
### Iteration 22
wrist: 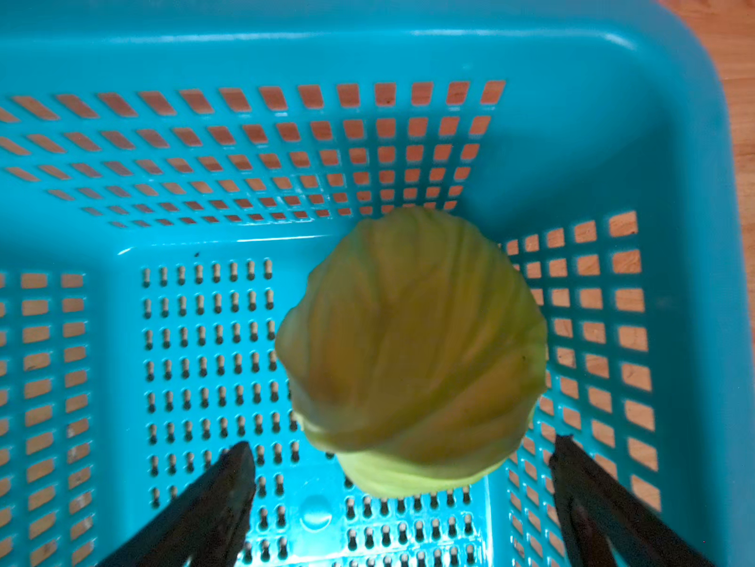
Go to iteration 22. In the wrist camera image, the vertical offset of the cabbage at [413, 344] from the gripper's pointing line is 2.8 centimetres up.

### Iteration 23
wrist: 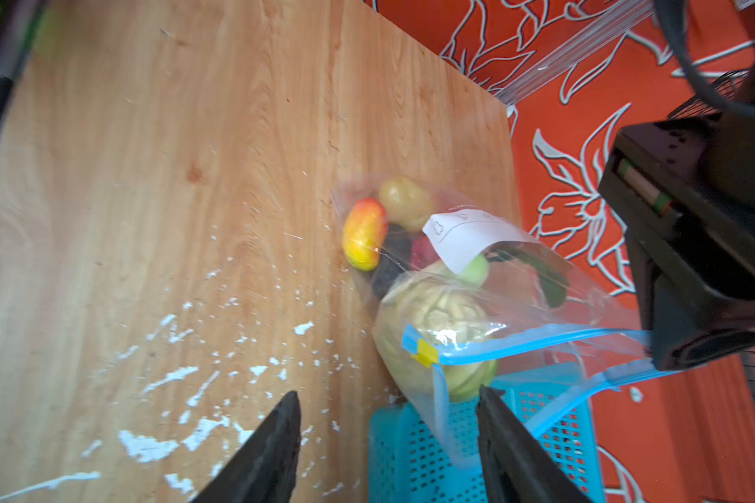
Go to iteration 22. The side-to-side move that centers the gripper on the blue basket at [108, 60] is 6.9 centimetres to the left.
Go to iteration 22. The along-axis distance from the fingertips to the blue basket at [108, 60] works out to 2.9 centimetres.
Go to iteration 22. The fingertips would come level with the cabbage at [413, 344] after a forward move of 1.3 centimetres.
